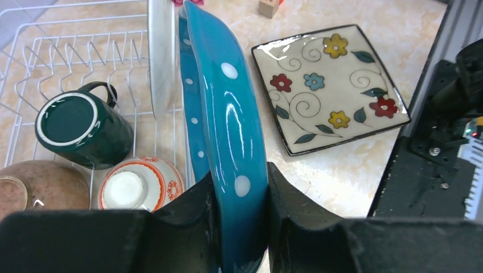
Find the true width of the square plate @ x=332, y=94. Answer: I'd say 21.1 cm.
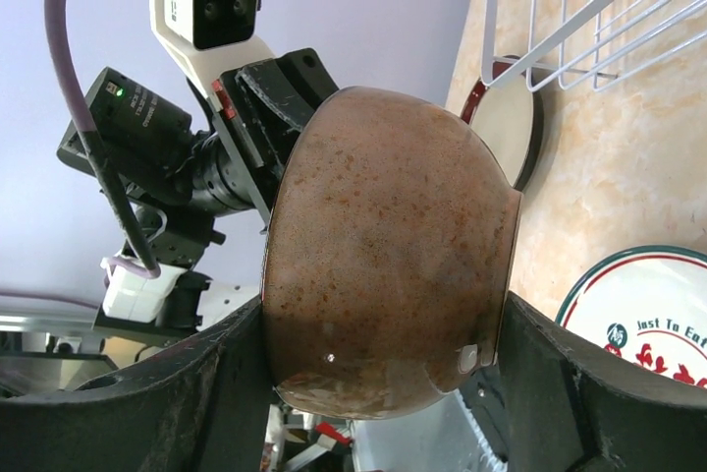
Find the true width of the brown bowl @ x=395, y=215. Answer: I'd say 6.9 cm.
